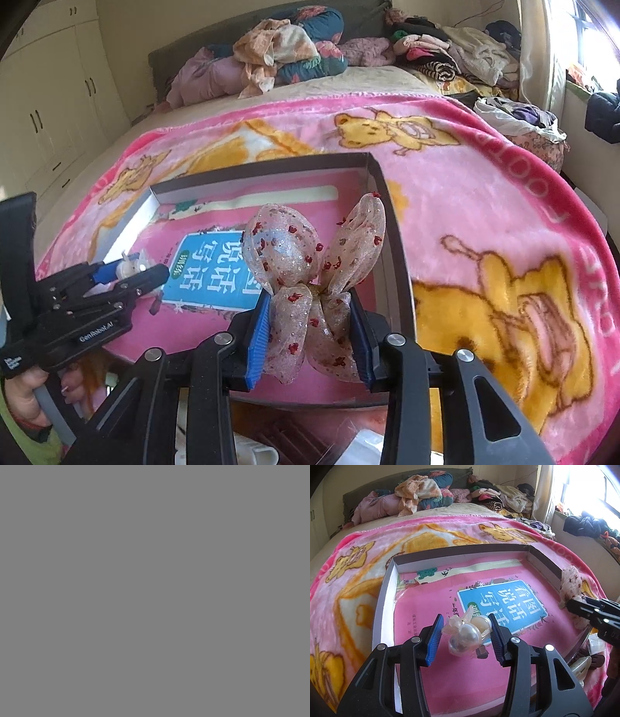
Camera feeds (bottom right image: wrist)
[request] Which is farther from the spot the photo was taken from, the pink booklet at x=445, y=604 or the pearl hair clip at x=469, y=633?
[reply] the pink booklet
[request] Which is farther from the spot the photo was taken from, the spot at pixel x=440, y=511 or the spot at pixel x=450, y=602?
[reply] the spot at pixel x=440, y=511
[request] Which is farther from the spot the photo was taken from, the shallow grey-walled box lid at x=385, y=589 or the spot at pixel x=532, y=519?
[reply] the spot at pixel x=532, y=519
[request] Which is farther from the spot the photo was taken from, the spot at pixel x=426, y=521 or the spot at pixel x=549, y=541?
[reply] the spot at pixel x=426, y=521
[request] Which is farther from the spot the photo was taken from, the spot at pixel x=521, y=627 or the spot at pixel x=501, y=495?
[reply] the spot at pixel x=501, y=495
